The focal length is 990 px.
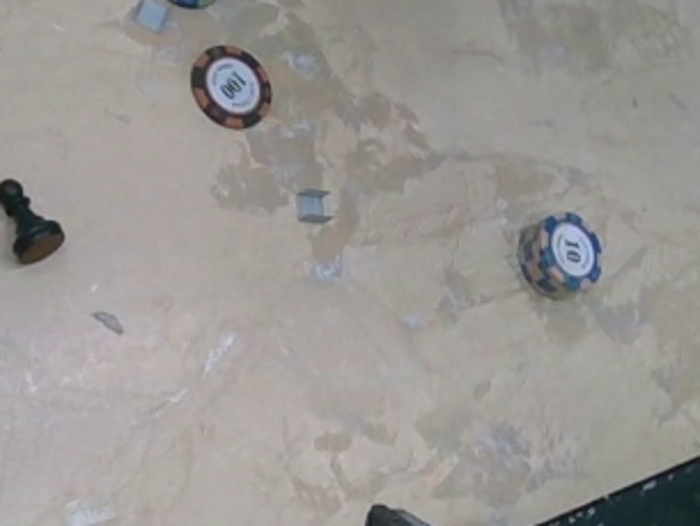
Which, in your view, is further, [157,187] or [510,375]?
[510,375]

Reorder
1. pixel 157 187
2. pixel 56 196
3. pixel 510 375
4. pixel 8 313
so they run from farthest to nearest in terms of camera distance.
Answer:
pixel 510 375, pixel 157 187, pixel 56 196, pixel 8 313

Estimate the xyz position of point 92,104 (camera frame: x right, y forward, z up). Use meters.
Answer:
(-0.109, 0.413, 0.068)

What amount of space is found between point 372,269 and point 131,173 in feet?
0.405

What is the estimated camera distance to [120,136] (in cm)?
41.6

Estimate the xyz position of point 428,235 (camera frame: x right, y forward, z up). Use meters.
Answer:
(0.034, 0.496, 0.012)

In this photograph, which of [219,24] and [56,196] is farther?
[219,24]

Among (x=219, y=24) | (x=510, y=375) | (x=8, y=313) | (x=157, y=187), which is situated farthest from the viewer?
(x=510, y=375)

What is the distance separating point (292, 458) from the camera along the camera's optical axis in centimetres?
41.9

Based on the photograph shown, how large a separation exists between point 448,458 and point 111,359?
0.553 ft

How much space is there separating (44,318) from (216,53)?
15.2 cm

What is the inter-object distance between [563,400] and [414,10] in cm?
21.0

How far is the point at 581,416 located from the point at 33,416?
0.282 meters

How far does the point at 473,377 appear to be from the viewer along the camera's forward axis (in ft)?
1.599

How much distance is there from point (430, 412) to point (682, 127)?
26.2 cm

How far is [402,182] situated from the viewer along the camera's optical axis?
0.497 m

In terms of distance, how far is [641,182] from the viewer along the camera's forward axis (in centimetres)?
59.4

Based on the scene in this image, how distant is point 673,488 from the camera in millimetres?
536

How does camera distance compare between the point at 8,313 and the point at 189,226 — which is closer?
the point at 8,313

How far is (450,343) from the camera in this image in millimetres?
486

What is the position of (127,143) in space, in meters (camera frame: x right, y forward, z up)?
(-0.095, 0.417, 0.051)

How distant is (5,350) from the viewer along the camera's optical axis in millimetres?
360

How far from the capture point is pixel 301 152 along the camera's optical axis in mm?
468
